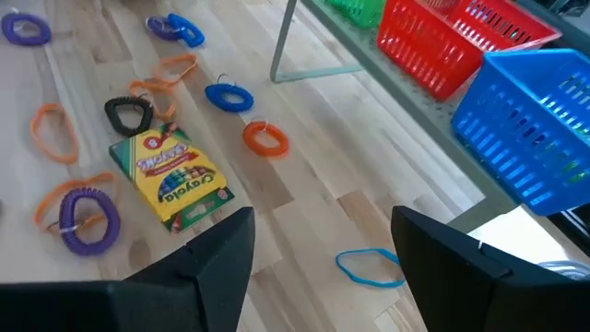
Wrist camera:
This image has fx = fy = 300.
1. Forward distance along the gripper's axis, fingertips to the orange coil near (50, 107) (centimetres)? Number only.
22
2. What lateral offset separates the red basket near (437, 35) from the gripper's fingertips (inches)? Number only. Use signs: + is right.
4
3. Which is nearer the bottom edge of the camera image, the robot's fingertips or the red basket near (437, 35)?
the robot's fingertips
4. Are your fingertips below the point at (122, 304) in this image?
no
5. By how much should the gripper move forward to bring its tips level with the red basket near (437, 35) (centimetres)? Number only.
16
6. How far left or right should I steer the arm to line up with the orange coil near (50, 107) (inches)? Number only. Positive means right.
-11
